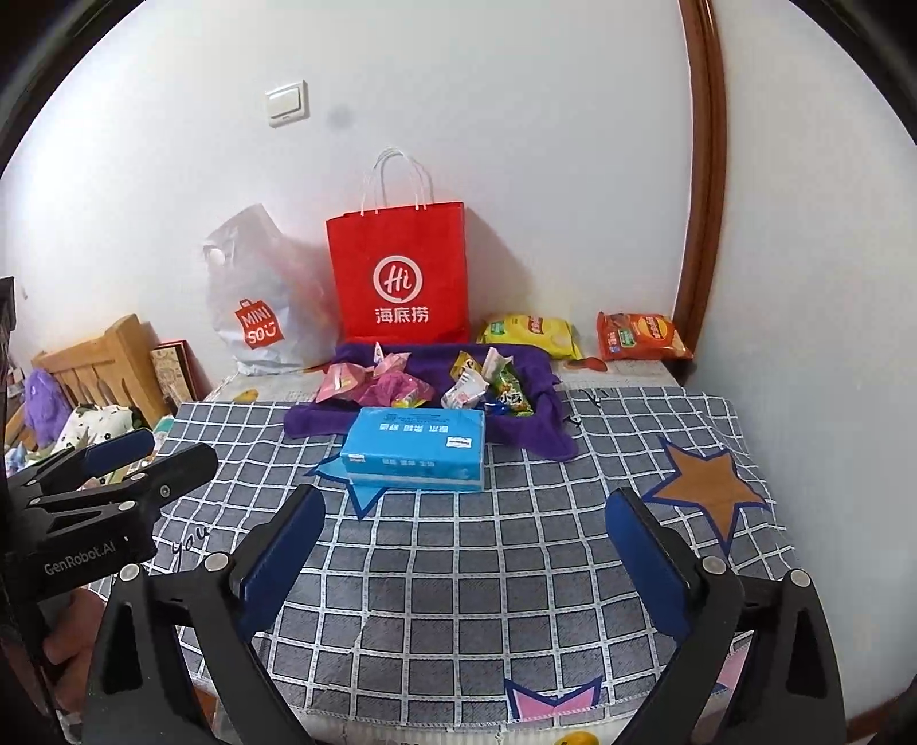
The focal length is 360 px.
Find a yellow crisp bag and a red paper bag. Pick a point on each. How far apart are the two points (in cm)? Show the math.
Yellow crisp bag: at (552, 334), depth: about 63.6 cm
Red paper bag: at (396, 259), depth: about 54.7 cm
Offset in the image plane: about 29.6 cm
Depth offset = 63.6 - 54.7 = 8.9 cm
Straight-line distance = sqrt(offset in the image plane^2 + depth offset^2) = sqrt(29.6^2 + 8.9^2) = 30.9 cm
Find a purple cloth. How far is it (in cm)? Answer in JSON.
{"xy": [539, 433], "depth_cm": 43.2}
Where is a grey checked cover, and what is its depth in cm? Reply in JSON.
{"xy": [428, 606], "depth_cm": 27.0}
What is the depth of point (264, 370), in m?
0.62
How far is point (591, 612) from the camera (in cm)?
25.7
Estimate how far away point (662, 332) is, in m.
0.63
